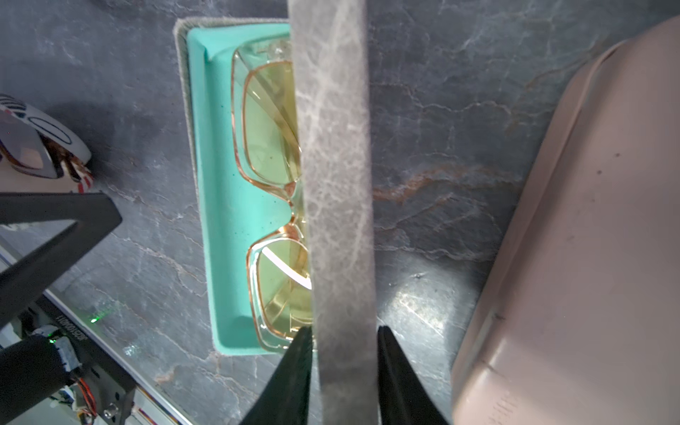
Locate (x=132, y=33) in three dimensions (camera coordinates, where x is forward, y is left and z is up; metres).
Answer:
(0.161, 0.140, 0.109)

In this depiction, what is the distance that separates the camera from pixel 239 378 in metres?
0.187

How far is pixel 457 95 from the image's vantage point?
10.9cm

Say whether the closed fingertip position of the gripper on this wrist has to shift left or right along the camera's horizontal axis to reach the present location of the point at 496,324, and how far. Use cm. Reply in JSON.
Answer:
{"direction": "right", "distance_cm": 6.2}

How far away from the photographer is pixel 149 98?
166 mm

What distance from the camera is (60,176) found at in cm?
17.3

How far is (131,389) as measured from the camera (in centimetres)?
24.1

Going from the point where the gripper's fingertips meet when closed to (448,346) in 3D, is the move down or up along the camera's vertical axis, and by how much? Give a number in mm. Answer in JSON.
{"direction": "down", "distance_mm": 20}

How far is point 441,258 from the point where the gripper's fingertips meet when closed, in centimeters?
6.4

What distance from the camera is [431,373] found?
5.35 inches

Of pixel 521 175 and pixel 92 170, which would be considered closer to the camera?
pixel 521 175

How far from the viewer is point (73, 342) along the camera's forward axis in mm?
250

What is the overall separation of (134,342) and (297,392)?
25.2 cm

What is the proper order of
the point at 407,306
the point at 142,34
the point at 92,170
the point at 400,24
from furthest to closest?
the point at 92,170
the point at 142,34
the point at 407,306
the point at 400,24

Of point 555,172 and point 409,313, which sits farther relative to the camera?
point 409,313

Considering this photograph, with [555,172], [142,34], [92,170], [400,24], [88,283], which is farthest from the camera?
[88,283]

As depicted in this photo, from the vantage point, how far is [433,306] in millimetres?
129

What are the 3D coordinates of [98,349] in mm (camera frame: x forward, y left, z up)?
(248, 252, -139)

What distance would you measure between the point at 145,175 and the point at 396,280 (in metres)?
0.195

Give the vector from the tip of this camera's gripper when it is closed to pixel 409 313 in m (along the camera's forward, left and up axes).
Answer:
(0.038, -0.038, -0.005)

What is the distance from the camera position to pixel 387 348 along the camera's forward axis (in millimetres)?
80

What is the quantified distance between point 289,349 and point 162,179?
0.163m

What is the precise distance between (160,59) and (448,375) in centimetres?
25.4

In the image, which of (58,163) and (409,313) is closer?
(409,313)

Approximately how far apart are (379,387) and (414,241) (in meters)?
0.068

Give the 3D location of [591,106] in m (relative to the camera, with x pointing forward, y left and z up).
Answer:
(0.076, -0.081, 0.030)
